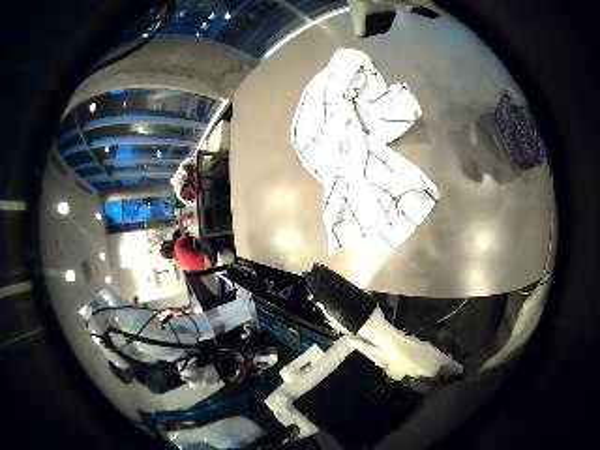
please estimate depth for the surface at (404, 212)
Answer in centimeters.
Around 20.6 cm
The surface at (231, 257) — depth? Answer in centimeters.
Around 197.2 cm
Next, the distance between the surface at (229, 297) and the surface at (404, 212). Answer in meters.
Around 0.829 m
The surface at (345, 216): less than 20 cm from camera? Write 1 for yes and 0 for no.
0
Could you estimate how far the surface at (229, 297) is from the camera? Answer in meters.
Around 0.662 m
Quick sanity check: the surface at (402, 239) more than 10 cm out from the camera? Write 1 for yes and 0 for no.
1
